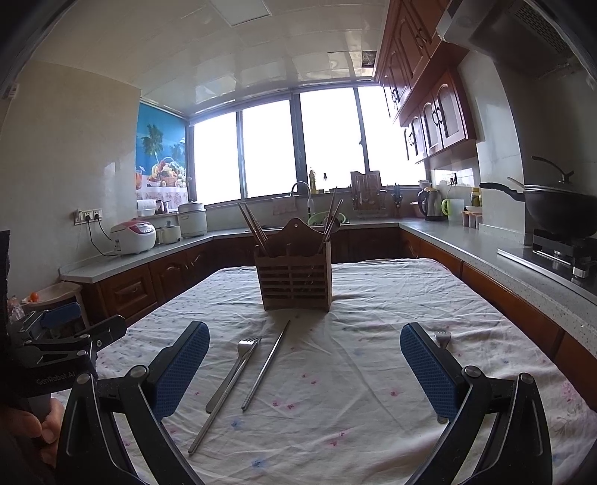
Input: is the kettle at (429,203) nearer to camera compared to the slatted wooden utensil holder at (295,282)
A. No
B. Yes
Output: A
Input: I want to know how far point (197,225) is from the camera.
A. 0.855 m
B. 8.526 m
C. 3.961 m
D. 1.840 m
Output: D
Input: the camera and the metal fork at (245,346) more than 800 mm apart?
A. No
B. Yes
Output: A
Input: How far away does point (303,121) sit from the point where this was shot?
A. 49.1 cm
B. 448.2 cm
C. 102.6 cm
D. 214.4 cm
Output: D
